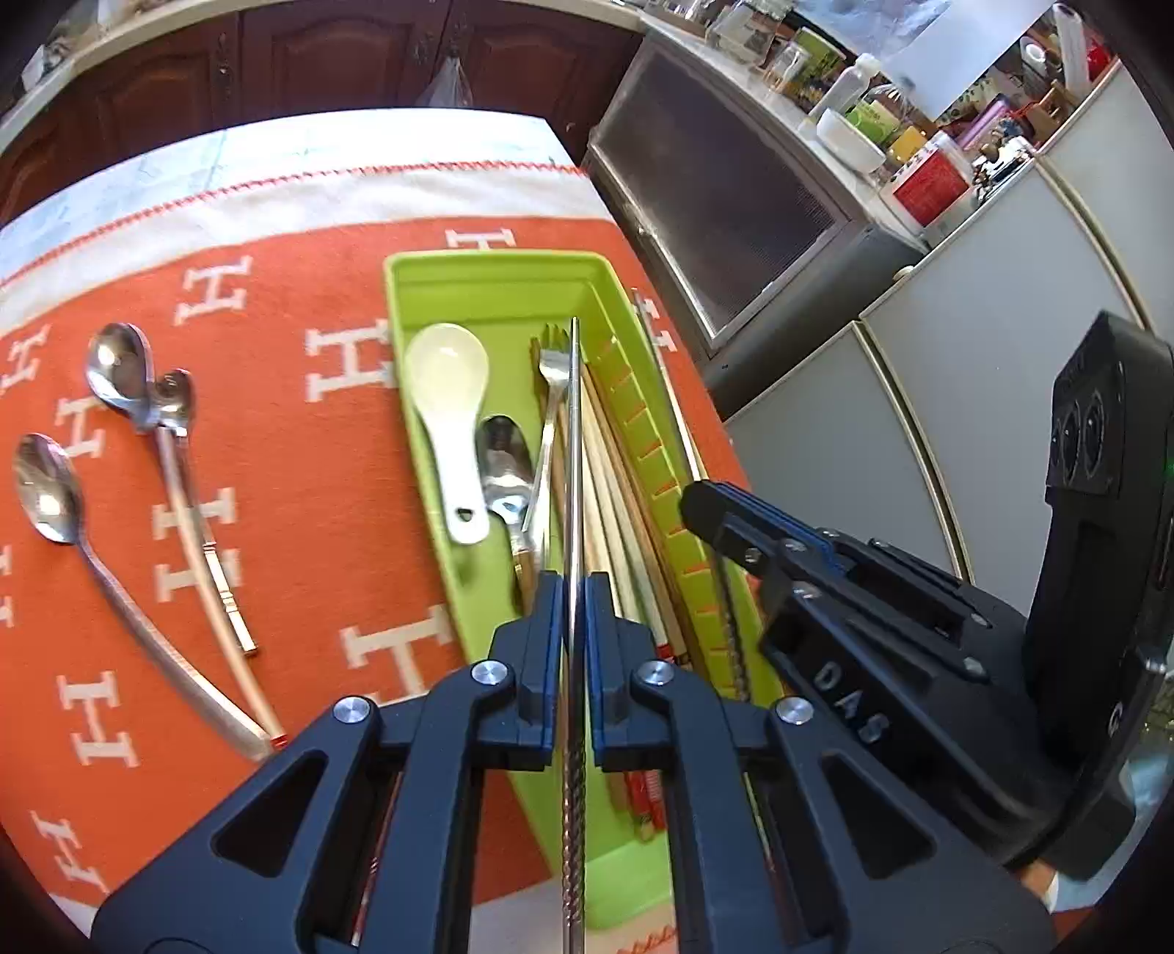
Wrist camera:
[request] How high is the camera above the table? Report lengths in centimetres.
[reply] 19.5 cm
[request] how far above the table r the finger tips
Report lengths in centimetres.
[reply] 7.0 cm
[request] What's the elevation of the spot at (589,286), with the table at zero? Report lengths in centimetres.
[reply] 2.9 cm
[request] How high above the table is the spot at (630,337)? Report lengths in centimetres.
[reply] 4.0 cm
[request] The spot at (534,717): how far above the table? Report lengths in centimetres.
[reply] 11.3 cm
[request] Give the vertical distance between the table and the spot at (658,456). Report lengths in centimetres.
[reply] 2.6 cm
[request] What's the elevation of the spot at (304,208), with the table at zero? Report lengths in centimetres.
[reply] 0.0 cm
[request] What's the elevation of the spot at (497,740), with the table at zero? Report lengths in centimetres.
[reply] 11.4 cm
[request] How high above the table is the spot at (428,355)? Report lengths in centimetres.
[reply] 1.5 cm
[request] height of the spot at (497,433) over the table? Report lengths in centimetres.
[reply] 1.8 cm
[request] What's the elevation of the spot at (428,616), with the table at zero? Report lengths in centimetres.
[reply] 0.0 cm
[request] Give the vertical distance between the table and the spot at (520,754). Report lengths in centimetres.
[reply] 11.4 cm
